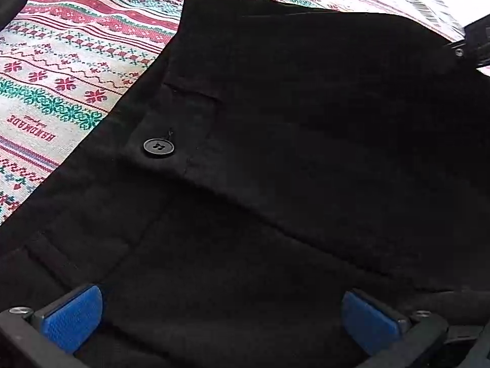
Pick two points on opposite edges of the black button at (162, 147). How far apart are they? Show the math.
Physical size ≈ 1.8 cm
Edge pixels: (142, 147), (174, 147)
Size in the image = 174 - 142 = 32 px
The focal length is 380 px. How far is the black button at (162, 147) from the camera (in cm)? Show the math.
Depth = focal length × physical size / size in the image = 380 × 1.8 / 32 = 21.4 cm
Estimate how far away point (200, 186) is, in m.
0.20
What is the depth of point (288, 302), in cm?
16.9
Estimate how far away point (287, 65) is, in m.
0.24
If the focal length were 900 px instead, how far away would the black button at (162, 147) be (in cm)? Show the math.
Depth = focal length × physical size / size in the image = 900 × 1.8 / 32 = 50.6 cm
